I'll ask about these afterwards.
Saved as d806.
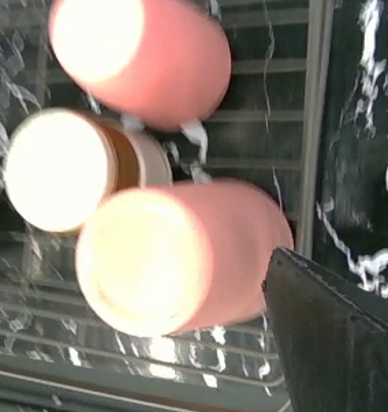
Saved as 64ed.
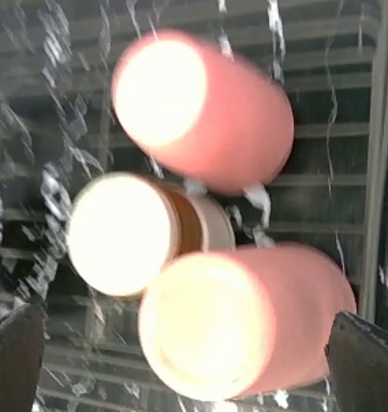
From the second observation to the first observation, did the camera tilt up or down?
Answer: Down.
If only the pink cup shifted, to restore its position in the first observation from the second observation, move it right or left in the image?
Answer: Left.
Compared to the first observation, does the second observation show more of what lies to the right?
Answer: No.
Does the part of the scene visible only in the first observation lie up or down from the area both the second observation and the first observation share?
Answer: Down.
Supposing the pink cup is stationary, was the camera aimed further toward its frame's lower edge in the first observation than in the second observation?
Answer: Yes.
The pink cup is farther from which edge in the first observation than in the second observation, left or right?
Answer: Right.
